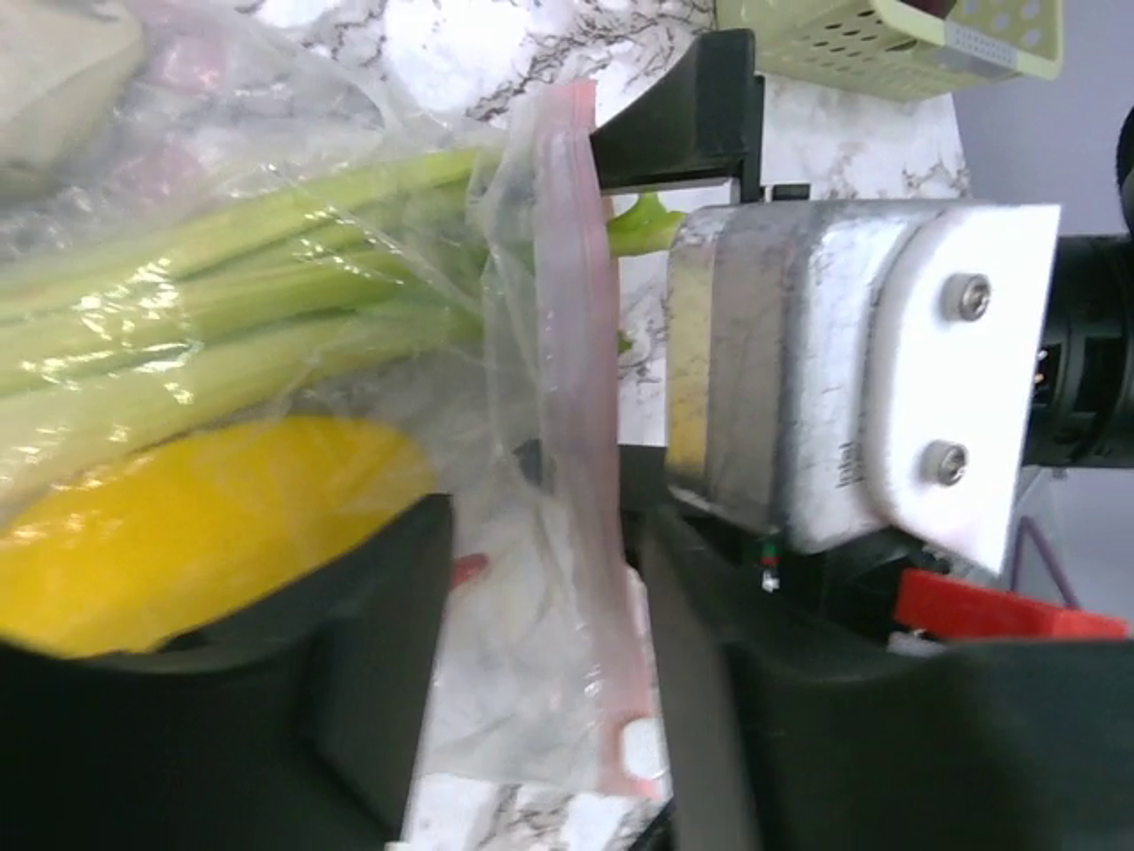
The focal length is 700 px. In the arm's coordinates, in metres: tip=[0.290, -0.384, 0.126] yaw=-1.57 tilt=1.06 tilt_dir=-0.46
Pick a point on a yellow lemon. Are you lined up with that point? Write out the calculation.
Yellow lemon: pixel (174, 536)
Spot straight below the gripper: (542, 521)
Error right in the picture: about -0.055 m
Error up in the picture: about -0.009 m
Picture right, in the arm's axes = (cos(yaw), sin(yaw)) = (cos(-1.57), sin(-1.57)) = (0.001, -1.000)
Picture up, in the arm's axes = (-sin(yaw), cos(yaw)) = (1.000, 0.001)
Move = error right * picture right + error up * picture up = -0.055 * (0.001, -1.000) + (-0.009) * (1.000, 0.001) = (-0.009, 0.055) m
Target = tip + move = (0.290, -0.384) + (-0.009, 0.055) = (0.281, -0.329) m
Distance to move = sqrt((-0.009)^2 + 0.055^2) = 0.056 m
Lined up (within 0.02 m)? 0.056 >= 0.02, so no
